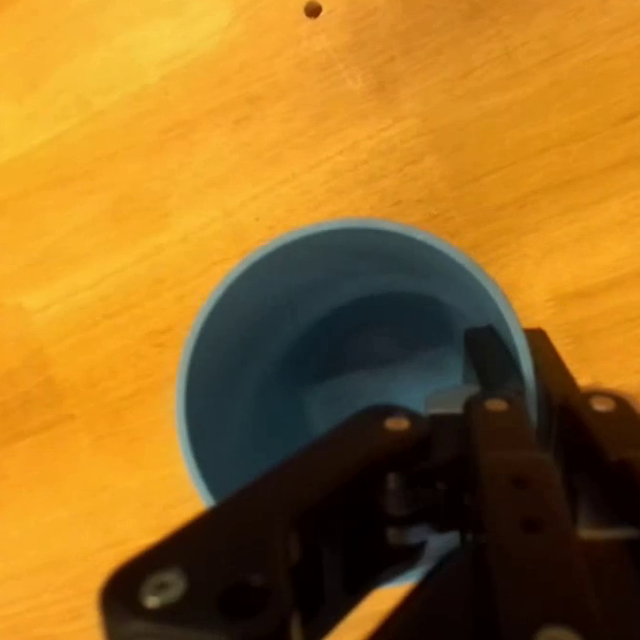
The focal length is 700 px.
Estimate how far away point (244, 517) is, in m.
0.10
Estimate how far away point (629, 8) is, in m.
0.32
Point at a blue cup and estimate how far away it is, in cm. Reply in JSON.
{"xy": [336, 319], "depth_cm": 20.7}
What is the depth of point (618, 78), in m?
0.32
